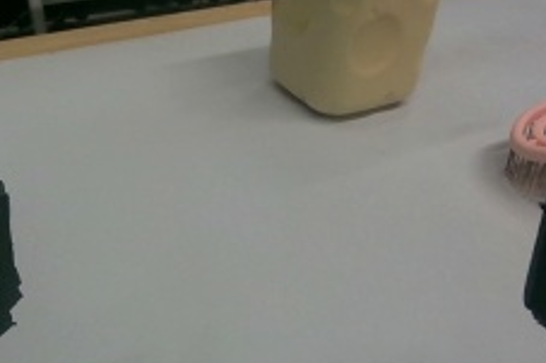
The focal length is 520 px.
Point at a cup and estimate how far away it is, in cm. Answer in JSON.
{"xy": [359, 10], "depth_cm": 28.9}
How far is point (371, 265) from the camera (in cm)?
23.4
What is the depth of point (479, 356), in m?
0.196
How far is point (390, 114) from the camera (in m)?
0.346
